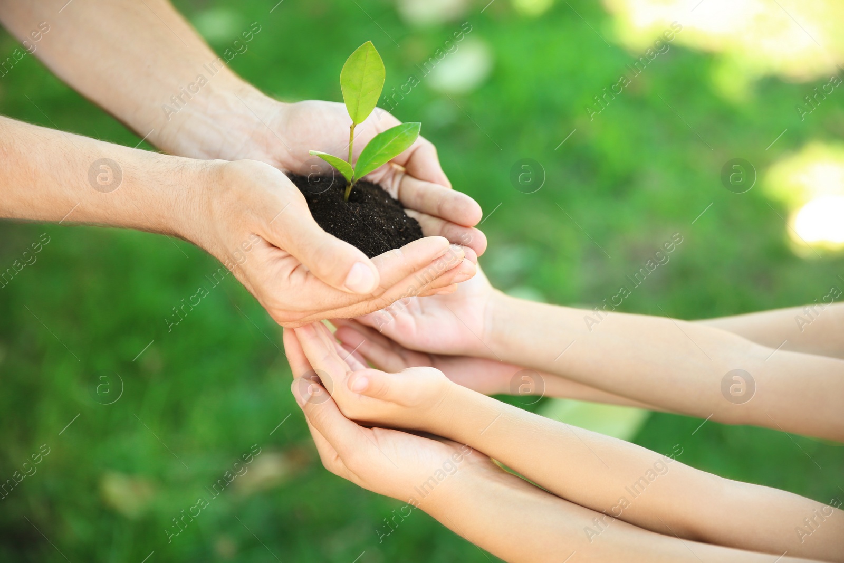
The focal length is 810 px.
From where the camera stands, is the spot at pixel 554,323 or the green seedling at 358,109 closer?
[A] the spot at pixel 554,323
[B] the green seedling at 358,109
B

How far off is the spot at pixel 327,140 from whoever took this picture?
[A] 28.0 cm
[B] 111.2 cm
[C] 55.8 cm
C

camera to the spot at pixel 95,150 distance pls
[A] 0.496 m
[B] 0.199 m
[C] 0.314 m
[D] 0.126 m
A

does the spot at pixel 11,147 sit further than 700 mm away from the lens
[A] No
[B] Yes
A

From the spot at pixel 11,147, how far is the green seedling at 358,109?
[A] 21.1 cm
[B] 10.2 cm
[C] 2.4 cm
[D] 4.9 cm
A

